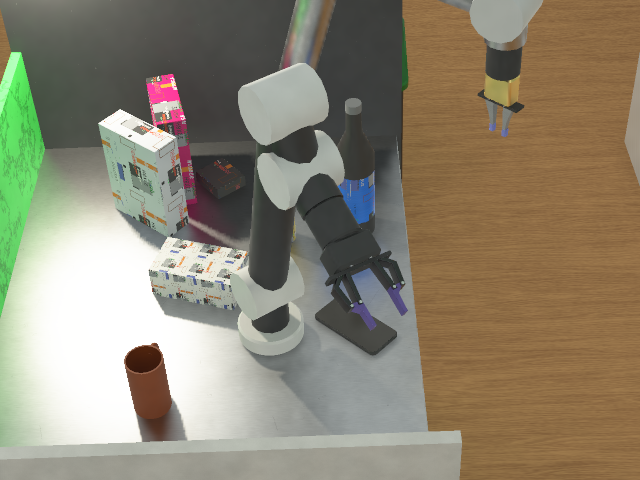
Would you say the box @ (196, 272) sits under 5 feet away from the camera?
no
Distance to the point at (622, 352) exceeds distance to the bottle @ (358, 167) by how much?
3.5 feet
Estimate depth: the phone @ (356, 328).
6.9 feet
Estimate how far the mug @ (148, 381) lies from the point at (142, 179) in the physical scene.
1.6 feet
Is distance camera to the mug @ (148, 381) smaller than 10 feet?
yes
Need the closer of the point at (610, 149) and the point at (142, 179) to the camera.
the point at (142, 179)
